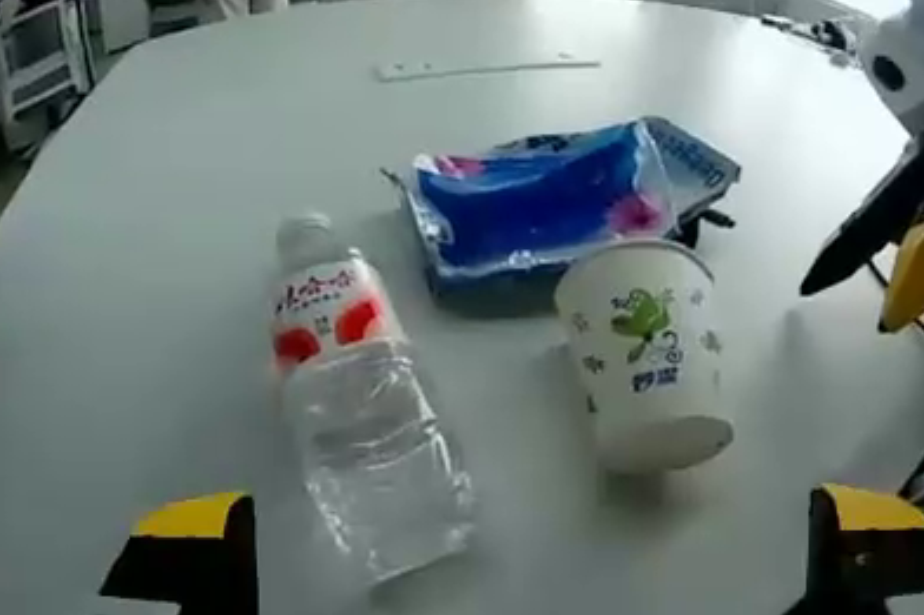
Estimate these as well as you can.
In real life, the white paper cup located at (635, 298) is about 3.7 inches long.
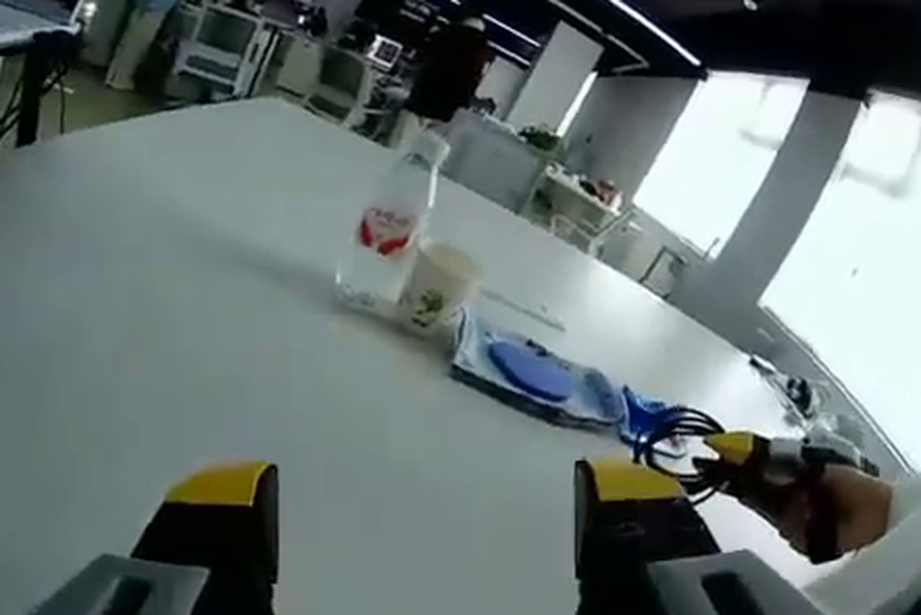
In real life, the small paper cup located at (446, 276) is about 3.6 inches long.
